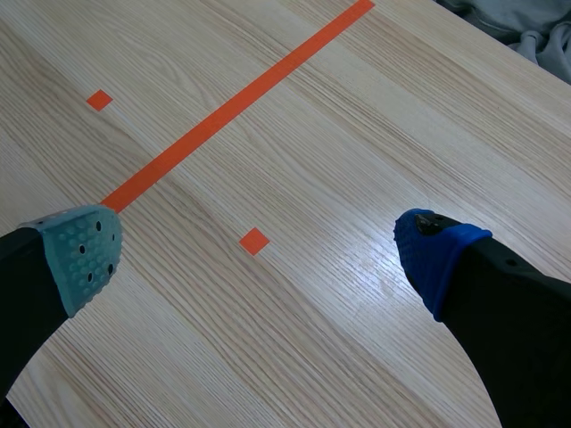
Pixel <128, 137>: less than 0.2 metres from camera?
No
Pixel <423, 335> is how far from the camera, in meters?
About 0.292 metres
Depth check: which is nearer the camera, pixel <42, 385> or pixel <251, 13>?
Pixel <42, 385>
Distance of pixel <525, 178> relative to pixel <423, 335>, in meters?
About 0.201 metres
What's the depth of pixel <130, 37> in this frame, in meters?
About 0.387 metres
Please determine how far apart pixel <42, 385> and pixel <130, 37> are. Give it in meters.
About 0.350 metres
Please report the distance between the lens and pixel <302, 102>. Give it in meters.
About 0.371 metres
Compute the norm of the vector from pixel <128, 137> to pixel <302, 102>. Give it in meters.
About 0.180 metres
